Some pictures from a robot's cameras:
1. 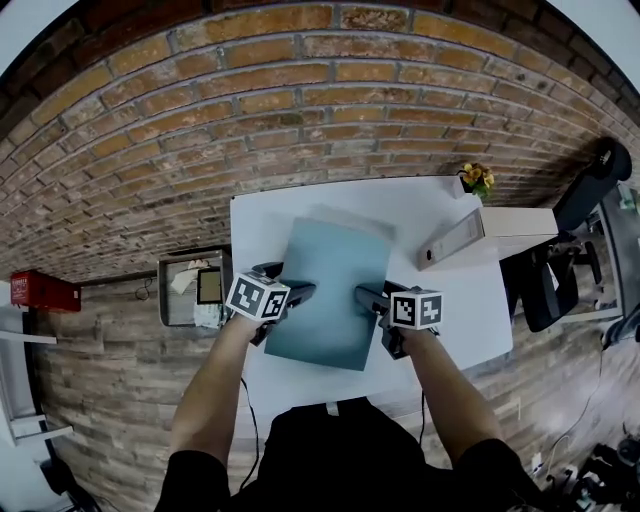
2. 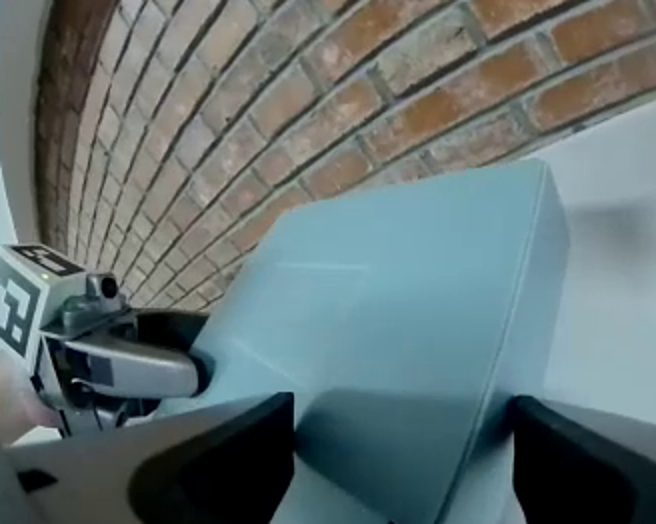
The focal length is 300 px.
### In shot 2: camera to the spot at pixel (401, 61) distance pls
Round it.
11 in

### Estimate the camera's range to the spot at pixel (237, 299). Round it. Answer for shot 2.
7 in

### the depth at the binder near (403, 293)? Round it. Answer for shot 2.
4 in

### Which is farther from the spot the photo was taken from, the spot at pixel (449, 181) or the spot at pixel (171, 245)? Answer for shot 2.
the spot at pixel (171, 245)

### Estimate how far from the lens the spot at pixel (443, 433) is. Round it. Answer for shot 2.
3 in

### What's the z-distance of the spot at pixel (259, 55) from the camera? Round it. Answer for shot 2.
14 in

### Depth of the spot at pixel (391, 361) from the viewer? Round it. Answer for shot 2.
4 in

